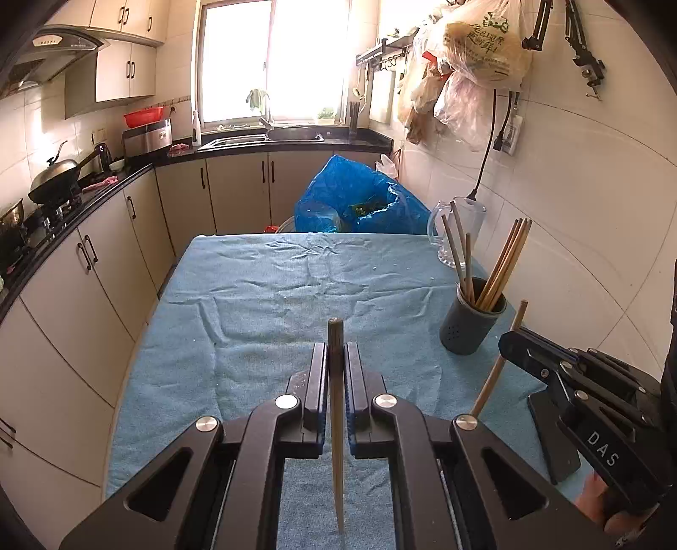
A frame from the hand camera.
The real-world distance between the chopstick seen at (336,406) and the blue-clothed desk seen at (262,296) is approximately 0.349 m.
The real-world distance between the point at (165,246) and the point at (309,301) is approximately 1.495 m.
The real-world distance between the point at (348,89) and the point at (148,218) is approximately 1.593 m.
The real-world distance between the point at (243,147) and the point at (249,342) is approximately 1.266 m.
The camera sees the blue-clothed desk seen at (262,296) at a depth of 0.438 m.
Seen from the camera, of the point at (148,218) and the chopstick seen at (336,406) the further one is the point at (148,218).
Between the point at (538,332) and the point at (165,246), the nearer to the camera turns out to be the point at (538,332).
